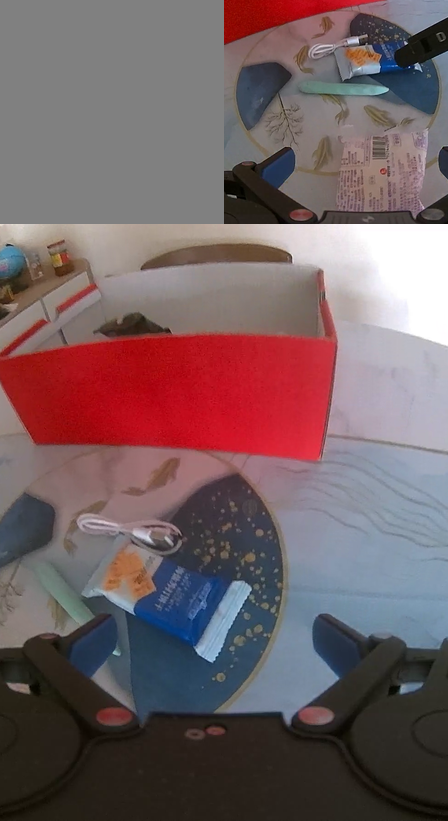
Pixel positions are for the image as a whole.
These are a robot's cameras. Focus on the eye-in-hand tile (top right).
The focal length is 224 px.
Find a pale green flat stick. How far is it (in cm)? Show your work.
Pixel: (342, 89)
Edges: (298, 87), (388, 90)
Size in pixels = √((388 - 298)² + (90 - 87)²) = 90 px
Physical size ≈ 9.7 cm
Depth = focal length · physical size / size in pixels = 224 · 9.7 / 90 = 24.1 cm
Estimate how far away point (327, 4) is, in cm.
31.3
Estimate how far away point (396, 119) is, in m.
0.23
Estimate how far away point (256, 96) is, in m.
0.23
